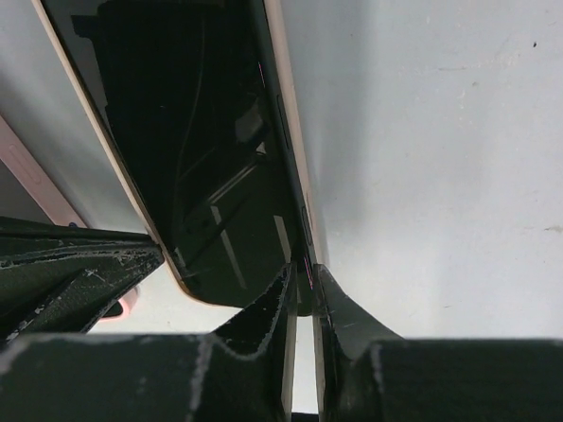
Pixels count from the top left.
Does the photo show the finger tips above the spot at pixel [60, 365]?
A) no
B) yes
B) yes
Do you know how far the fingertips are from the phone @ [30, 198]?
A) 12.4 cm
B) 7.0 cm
A) 12.4 cm
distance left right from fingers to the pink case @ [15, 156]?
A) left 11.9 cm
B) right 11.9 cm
A) left 11.9 cm
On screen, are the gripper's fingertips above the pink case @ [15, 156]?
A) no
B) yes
A) no
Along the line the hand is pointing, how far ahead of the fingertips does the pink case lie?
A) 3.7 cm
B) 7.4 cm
A) 3.7 cm
